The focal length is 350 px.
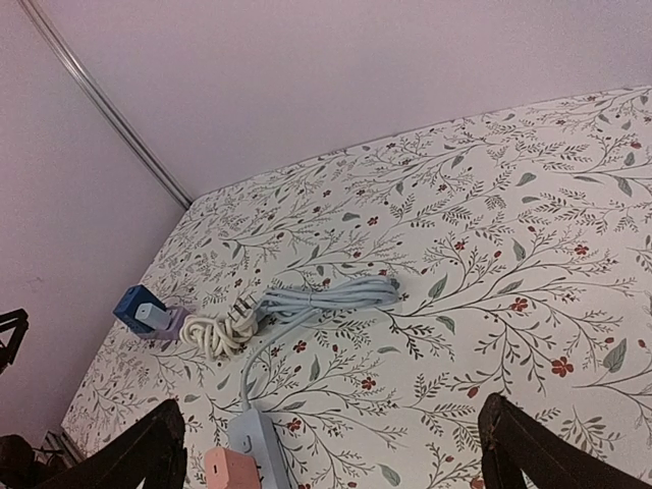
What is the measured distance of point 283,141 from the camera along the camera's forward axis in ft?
2.361

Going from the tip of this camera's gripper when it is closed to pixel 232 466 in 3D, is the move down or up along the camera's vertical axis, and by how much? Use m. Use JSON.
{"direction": "down", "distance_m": 0.138}

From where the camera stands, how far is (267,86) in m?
0.622

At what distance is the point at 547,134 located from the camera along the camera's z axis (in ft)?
1.368

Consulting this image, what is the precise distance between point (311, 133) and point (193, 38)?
31.7 centimetres

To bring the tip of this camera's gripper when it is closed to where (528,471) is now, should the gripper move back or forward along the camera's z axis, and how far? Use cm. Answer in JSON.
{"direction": "back", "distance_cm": 3.1}

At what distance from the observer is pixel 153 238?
872 mm

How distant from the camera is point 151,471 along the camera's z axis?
7.3 centimetres

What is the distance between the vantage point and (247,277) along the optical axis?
1.782 feet

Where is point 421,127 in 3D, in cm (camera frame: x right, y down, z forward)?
(17.2, -21.0, 59.9)

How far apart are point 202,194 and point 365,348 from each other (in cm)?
75.2

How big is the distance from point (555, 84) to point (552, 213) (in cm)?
27.9

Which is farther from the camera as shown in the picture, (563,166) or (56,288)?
(56,288)

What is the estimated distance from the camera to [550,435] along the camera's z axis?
0.063 metres

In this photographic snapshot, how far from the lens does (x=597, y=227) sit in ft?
0.946

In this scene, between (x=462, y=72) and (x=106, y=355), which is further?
(x=106, y=355)

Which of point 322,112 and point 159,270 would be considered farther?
point 159,270

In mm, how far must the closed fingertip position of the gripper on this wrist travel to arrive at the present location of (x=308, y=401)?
266

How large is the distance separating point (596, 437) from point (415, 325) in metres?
0.205

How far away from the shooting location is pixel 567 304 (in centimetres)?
26.0

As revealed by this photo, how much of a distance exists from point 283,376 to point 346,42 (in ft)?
1.680

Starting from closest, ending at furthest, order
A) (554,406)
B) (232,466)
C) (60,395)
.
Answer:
(554,406) < (232,466) < (60,395)

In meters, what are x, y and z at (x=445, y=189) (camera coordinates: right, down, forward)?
(0.161, -0.072, 0.452)

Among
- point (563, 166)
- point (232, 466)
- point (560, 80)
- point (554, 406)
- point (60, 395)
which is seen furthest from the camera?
point (60, 395)

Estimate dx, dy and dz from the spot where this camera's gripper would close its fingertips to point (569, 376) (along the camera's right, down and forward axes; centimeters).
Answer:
(19.5, 5.6, 12.7)

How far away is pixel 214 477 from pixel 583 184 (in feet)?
1.604

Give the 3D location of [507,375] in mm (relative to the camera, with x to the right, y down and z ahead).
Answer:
(152, 112, 252)
